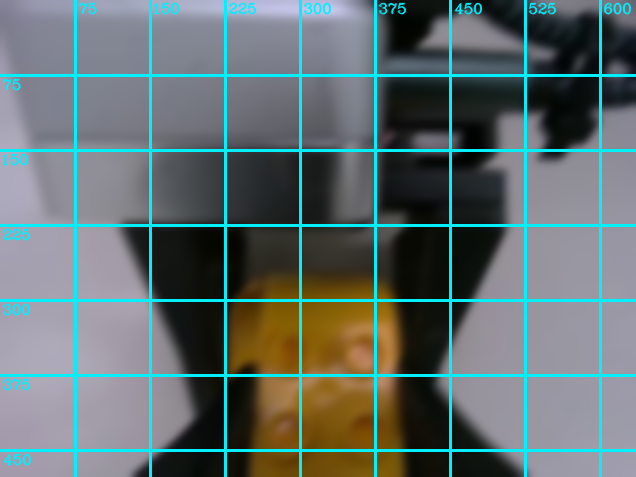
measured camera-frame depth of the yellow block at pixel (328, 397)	8.3 centimeters
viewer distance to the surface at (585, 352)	15.4 centimeters
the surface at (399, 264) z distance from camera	13.6 centimeters
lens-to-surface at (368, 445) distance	8.0 centimeters
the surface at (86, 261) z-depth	16.5 centimeters
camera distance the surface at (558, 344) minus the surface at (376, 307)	6.3 centimeters
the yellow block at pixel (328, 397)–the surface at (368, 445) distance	1.3 centimeters
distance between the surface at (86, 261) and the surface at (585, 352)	21.0 centimeters
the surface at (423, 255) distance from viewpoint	10.2 centimeters
